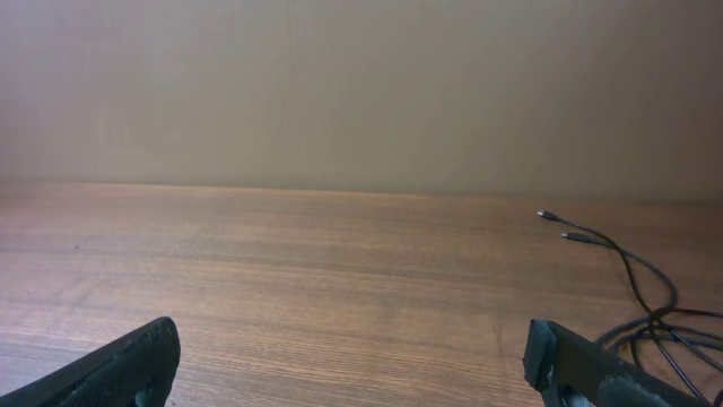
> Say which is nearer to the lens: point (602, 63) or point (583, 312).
point (583, 312)
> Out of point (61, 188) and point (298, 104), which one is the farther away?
point (61, 188)
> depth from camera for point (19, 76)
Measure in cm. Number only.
66.5
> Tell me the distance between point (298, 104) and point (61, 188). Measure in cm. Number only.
51.2
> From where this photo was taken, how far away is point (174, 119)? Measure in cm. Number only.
65.6
